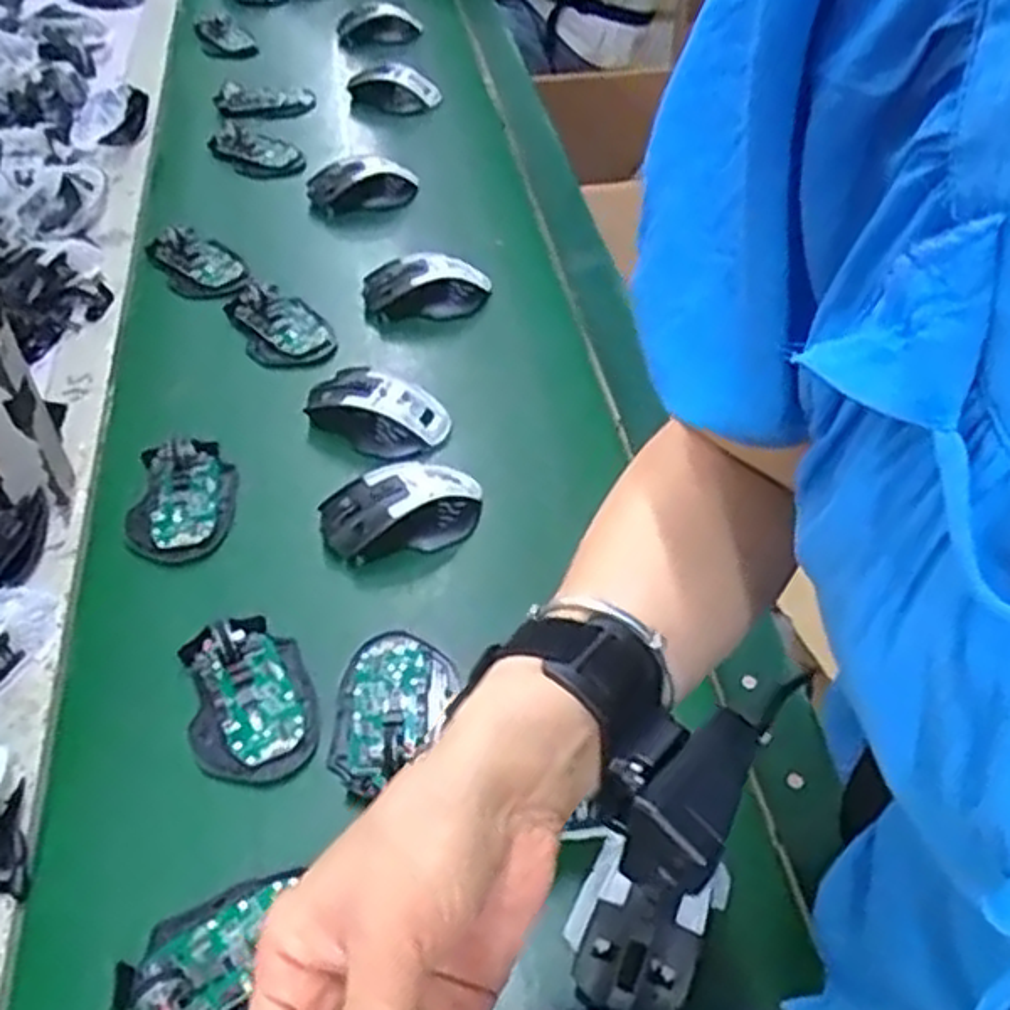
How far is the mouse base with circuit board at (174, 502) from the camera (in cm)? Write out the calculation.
Endpoints: (179, 439), (179, 566)
True size: about 9.2 cm
Size in the image = 566 - 439 = 127 px
Focal length: about 990 px
Depth = focal length * true size / size in the image = 990 * 9.2 / 127 = 71.7 cm
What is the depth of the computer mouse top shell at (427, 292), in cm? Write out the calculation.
Endpoints: (361, 291), (492, 285)
True size: about 11.7 cm
Size in the image = sqrt((492 - 361)^2 + (291 - 285)^2) = 131 px
Depth = focal length * true size / size in the image = 990 * 11.7 / 131 = 88.4 cm
